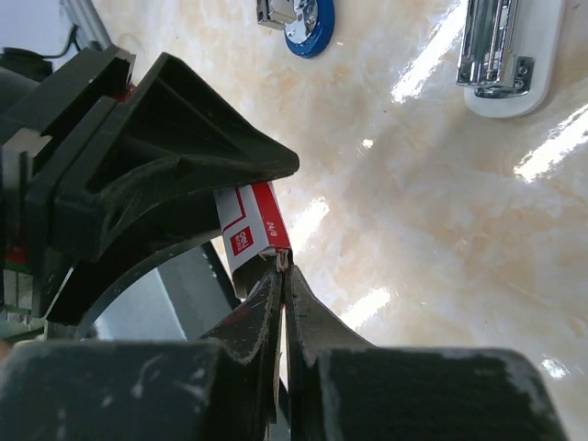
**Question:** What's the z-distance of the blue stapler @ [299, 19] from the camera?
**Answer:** 21.3 cm.

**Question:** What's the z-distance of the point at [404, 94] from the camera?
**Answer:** 18.0 cm.

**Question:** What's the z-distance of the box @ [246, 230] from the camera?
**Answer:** 14.7 cm.

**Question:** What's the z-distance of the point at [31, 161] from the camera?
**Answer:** 8.5 cm.

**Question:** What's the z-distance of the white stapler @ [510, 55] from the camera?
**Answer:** 12.0 cm.

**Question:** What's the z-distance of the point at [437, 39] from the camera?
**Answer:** 16.3 cm.

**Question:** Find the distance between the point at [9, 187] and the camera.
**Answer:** 8.9 cm.

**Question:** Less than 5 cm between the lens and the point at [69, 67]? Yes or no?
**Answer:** No.

